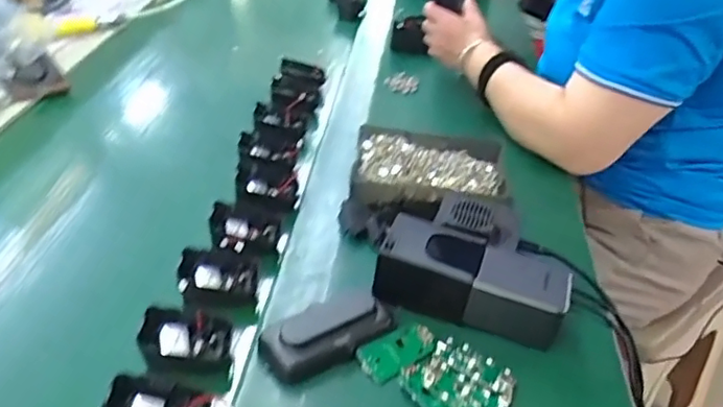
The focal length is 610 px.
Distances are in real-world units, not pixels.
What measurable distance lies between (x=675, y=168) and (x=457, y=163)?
290 mm

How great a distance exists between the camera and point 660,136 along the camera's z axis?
0.723 m

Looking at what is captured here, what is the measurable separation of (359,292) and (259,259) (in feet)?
0.345

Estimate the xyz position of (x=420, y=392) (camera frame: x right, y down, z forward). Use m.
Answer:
(0.044, 0.140, 0.448)

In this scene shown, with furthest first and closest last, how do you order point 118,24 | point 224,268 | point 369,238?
point 118,24, point 369,238, point 224,268

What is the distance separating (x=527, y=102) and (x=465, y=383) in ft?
1.280

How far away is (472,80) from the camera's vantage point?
0.829 meters

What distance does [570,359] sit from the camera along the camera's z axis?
502 millimetres

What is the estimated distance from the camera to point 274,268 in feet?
1.919

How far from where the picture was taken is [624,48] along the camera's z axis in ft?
2.094

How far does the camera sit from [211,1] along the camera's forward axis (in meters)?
1.290

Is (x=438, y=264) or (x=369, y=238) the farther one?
(x=369, y=238)

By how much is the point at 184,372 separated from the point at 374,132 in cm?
34.8

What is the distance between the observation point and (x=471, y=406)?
17.49 inches

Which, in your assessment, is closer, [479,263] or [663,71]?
[479,263]

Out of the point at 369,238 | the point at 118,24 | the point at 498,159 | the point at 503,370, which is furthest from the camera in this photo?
the point at 118,24

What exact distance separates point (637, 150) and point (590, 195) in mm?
82

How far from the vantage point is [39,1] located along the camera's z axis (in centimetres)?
102.2

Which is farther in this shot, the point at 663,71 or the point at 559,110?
the point at 559,110

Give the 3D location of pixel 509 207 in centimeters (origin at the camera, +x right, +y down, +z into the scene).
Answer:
(14.6, 0.4, 60.1)

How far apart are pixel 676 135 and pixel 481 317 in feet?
1.257

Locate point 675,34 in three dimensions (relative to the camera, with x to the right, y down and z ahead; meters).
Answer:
(0.321, -0.173, 0.621)

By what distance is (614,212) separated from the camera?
2.529ft
